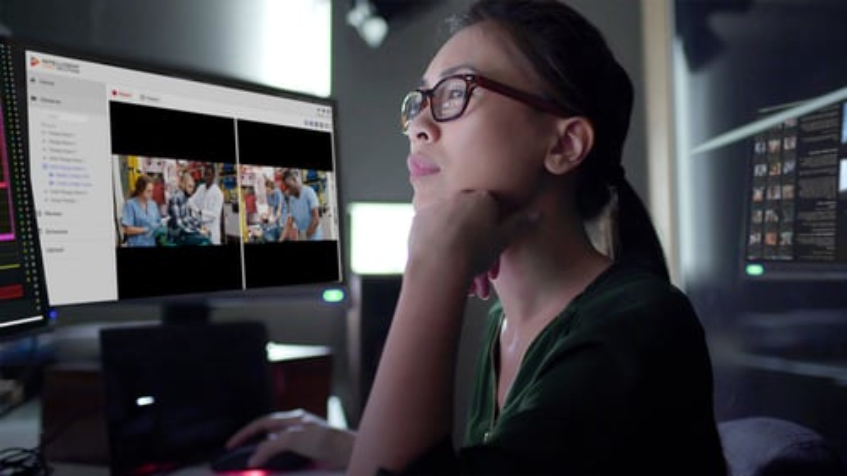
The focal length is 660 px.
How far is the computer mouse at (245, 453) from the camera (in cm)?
72.0
